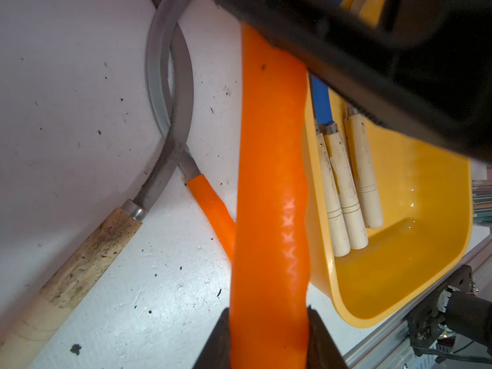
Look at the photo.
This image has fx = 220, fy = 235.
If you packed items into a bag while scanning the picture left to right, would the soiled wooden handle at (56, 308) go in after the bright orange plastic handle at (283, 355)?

No.

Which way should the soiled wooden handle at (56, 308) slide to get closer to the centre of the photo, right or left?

Right.

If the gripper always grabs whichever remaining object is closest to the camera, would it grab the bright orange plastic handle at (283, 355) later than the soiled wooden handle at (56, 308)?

No.

